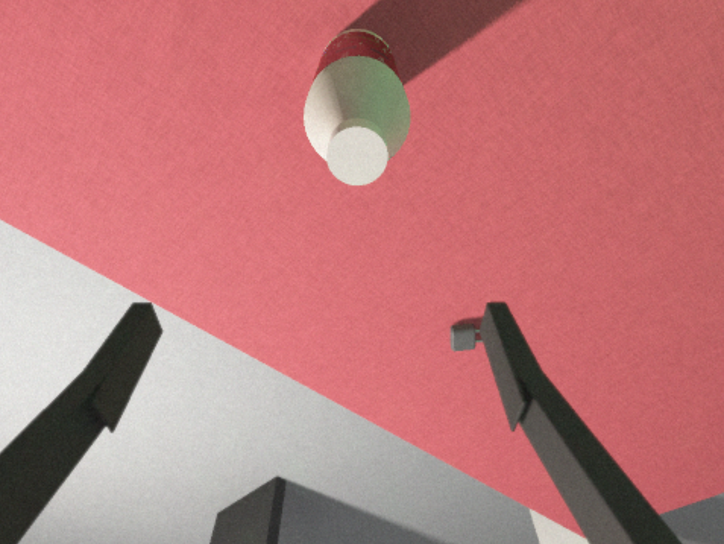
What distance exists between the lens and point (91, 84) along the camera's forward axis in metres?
0.36

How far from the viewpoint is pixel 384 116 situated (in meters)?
0.22

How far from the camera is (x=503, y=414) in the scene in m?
0.65

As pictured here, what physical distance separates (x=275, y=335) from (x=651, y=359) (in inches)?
20.03

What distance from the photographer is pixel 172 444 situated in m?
2.02

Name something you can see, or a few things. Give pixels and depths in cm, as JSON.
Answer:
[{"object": "bottle", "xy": [357, 99], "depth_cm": 21.8}, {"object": "plug", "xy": [463, 336], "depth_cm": 52.5}]

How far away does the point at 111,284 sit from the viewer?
4.669 feet

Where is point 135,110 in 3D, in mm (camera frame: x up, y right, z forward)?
(144, -202, 369)

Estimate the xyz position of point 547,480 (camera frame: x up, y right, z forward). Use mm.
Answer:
(-381, 338, 780)

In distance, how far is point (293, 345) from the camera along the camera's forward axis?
0.56 m

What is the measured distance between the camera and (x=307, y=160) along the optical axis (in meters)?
0.40

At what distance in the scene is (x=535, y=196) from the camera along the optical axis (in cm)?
42.6
